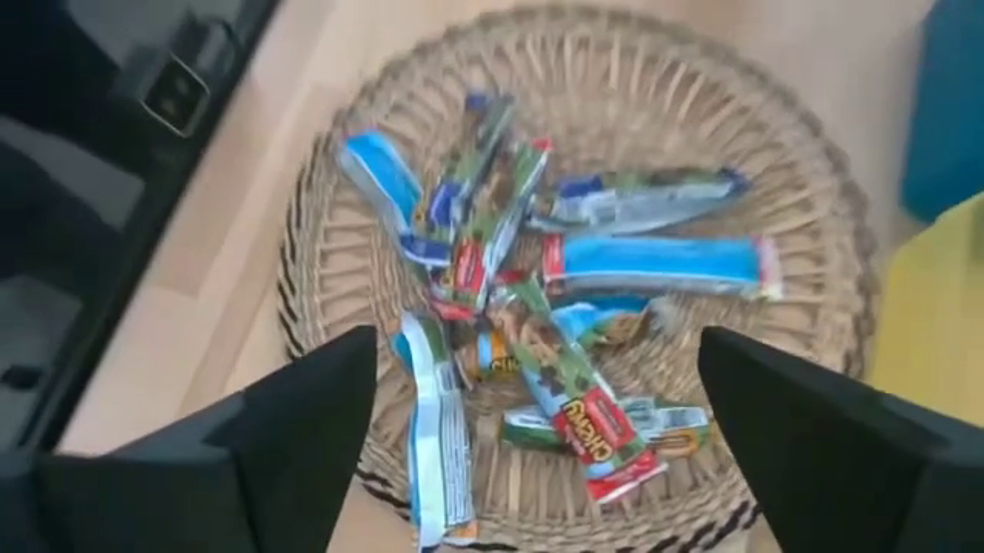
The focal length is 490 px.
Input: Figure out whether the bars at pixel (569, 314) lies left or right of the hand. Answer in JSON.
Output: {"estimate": "right"}
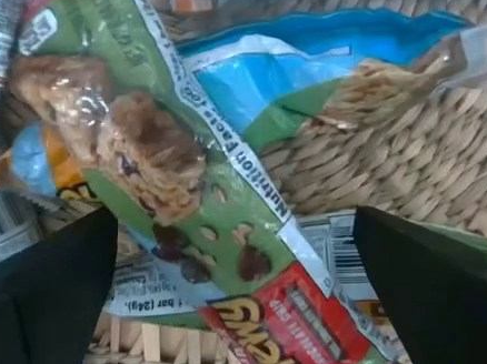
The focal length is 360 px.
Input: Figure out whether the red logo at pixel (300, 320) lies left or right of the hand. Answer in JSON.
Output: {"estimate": "right"}
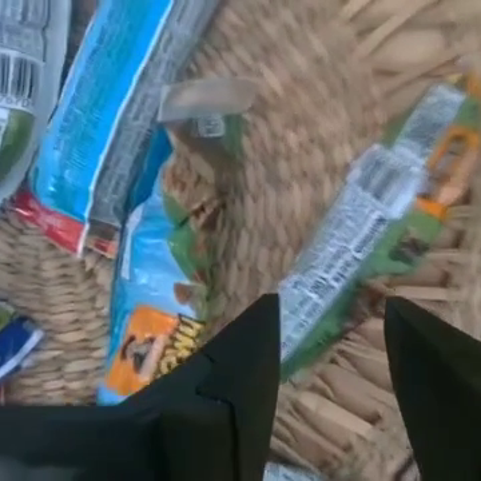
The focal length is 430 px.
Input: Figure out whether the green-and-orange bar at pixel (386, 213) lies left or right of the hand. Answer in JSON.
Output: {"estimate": "right"}
